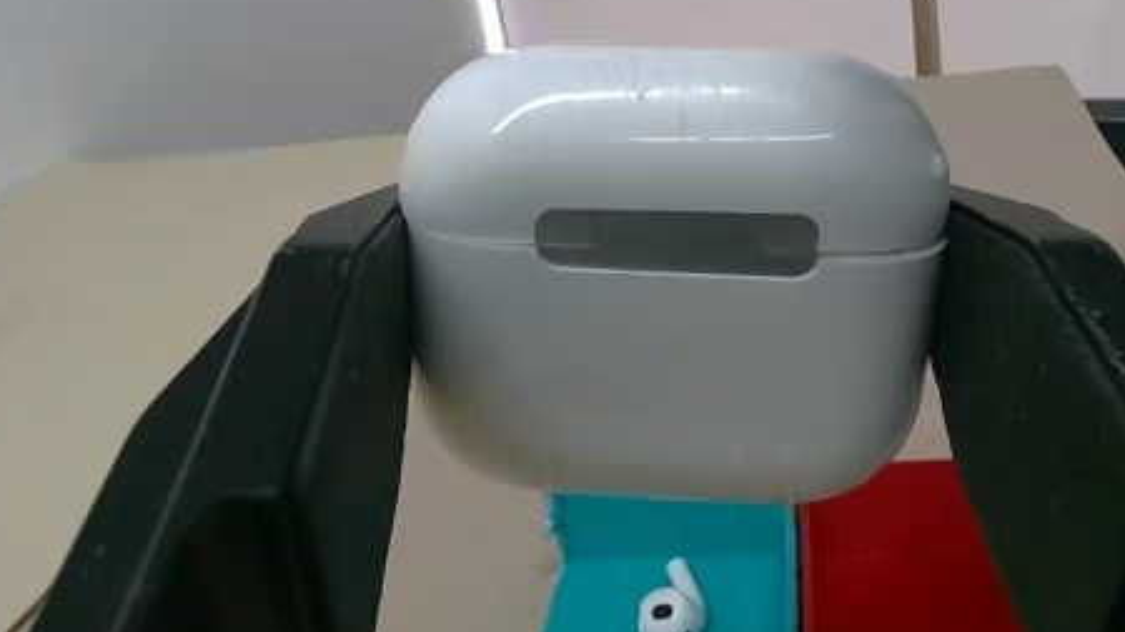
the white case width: 1.8 inches.
